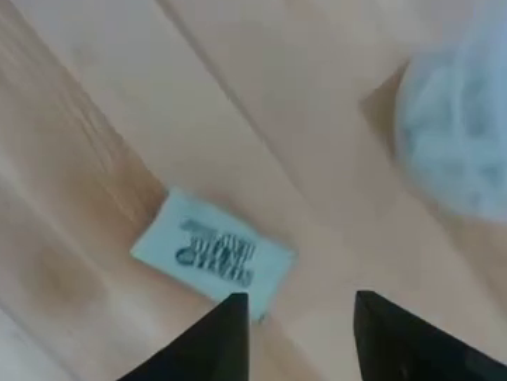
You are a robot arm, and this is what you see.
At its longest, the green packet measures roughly 58mm.
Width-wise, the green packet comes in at 33mm.
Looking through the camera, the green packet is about 186mm away.
